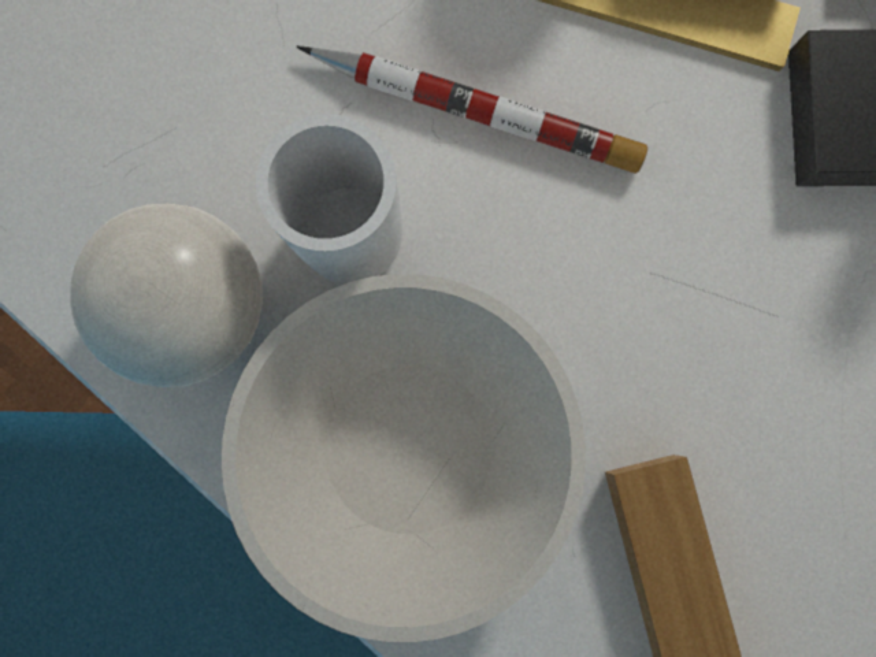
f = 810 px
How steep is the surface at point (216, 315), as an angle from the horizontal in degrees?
50°.
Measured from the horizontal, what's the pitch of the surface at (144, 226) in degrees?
36°.
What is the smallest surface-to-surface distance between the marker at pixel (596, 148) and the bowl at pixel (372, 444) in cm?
8cm.
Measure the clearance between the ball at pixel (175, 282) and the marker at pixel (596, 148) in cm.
8cm.
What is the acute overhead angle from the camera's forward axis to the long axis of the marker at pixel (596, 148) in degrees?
70°.
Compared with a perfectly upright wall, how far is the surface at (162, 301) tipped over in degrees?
69°.
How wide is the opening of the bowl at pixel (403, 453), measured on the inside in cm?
11cm.
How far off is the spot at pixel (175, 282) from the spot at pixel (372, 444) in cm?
10cm.
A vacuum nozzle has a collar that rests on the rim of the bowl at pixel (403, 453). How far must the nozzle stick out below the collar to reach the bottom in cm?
4cm.
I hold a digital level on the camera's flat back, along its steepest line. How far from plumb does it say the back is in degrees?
84°.
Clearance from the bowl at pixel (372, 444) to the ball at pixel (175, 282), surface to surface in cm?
1cm.
